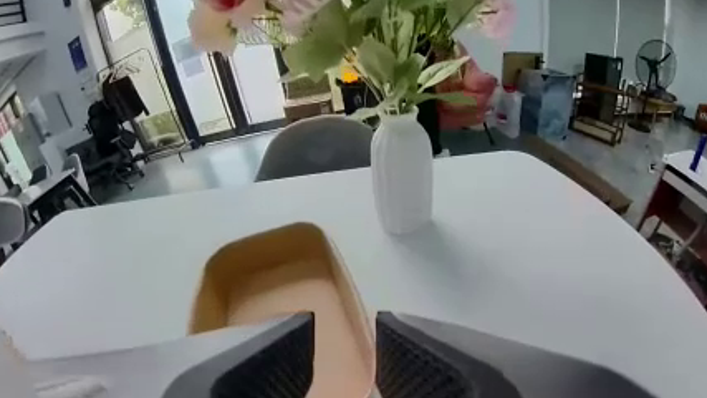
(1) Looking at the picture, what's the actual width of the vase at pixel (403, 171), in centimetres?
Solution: 5.7 centimetres
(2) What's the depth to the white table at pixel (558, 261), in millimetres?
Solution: 191 millimetres
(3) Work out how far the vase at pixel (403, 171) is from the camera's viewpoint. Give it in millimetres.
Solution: 218 millimetres
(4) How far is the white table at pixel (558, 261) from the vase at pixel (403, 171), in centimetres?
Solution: 17.7 centimetres
